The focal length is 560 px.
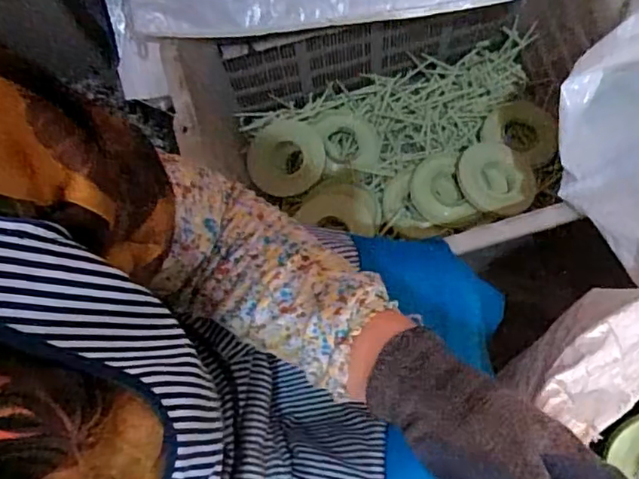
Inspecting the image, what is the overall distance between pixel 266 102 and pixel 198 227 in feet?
2.17

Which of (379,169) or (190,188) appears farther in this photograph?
(379,169)

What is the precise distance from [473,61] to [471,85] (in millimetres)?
46

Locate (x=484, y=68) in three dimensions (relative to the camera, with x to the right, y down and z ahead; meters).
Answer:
(0.306, -0.315, 1.023)

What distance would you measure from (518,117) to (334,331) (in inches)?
30.05

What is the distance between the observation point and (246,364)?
47.9 centimetres

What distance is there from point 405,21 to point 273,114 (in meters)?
0.29

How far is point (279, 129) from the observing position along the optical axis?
3.231ft

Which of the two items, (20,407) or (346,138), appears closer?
(20,407)

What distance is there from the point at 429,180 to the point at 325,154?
185mm

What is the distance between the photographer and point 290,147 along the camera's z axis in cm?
98.3

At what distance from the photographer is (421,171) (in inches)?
37.44

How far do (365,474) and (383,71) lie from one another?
2.437ft

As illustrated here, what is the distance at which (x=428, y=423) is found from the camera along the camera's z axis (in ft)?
0.99

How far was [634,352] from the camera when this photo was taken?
0.52 metres

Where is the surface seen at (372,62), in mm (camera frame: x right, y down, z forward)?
(94, -312, 993)

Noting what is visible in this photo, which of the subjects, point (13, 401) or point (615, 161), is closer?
point (13, 401)

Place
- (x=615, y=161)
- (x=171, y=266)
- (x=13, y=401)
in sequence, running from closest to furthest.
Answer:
(x=13, y=401) < (x=171, y=266) < (x=615, y=161)

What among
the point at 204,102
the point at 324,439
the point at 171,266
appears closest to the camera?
the point at 171,266

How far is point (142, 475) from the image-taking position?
0.927 feet

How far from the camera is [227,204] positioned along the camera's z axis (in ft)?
1.33

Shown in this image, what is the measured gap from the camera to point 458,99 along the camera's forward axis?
3.339 ft

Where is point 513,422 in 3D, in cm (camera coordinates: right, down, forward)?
(10.1, 9.5, 28.8)
